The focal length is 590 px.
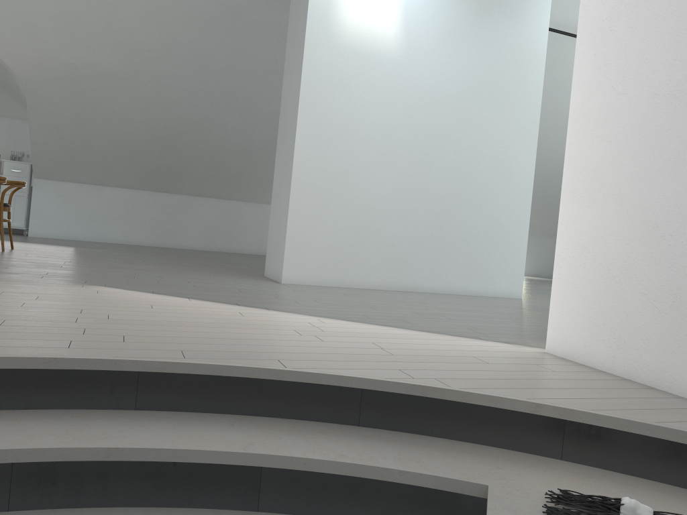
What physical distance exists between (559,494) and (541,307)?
4163mm

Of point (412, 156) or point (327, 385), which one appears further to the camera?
point (412, 156)

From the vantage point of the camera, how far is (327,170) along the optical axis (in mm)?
5547

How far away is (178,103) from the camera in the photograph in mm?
8372

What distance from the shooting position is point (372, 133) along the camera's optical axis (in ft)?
18.7

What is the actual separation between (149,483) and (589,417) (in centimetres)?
138

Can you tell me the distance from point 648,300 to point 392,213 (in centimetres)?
345

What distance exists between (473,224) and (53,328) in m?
4.51

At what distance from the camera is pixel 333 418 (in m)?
2.11

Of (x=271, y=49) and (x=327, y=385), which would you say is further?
(x=271, y=49)

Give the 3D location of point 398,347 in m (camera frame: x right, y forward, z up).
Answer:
(0.26, 2.78, -0.50)

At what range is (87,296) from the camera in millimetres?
3450

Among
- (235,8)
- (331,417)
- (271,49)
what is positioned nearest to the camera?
(331,417)

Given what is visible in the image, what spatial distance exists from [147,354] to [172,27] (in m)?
6.20

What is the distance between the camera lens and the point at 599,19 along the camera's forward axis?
2.89 metres

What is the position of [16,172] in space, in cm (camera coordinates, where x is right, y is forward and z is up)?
(-513, 933, 105)

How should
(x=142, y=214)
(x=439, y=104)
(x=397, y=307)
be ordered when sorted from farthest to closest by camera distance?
(x=142, y=214) → (x=439, y=104) → (x=397, y=307)

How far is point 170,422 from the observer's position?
1961mm

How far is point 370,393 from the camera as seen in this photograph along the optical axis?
210cm

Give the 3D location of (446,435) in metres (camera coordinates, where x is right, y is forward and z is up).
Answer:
(0.36, 2.06, -0.68)

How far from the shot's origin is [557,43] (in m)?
8.36

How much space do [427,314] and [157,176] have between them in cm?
668

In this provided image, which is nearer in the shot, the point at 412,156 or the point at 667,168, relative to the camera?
the point at 667,168
